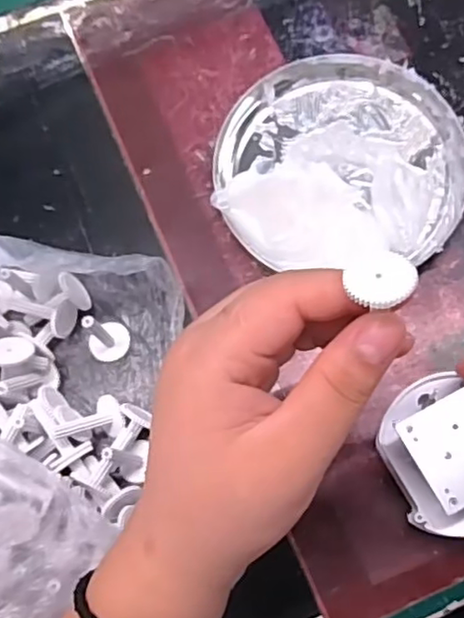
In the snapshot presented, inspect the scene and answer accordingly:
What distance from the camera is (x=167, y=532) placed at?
19.1 cm

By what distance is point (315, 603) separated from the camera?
0.263 meters

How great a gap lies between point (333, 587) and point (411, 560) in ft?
0.126

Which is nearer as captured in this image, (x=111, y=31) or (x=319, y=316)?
(x=319, y=316)

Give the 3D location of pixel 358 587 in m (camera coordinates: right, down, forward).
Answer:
(0.058, 0.129, 0.263)

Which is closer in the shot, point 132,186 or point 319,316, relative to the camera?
point 319,316

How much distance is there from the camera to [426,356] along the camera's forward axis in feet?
0.965

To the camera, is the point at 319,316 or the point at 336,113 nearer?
the point at 319,316

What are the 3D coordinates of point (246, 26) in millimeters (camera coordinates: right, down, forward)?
(12, -155, 375)

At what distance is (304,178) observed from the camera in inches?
12.02

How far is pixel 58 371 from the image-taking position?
31.6 cm

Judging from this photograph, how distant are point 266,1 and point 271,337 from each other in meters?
0.268

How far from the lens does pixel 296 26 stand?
0.371m

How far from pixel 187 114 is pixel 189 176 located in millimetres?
38

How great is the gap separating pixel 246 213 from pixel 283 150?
2.12 inches

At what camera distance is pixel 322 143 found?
33.9cm

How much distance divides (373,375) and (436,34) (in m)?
0.258

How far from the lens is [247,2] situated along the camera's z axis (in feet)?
1.248

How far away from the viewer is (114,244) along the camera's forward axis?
13.34 inches

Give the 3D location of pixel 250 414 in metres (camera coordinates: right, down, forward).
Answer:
(0.006, 0.032, 0.183)

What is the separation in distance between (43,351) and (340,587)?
0.178 meters
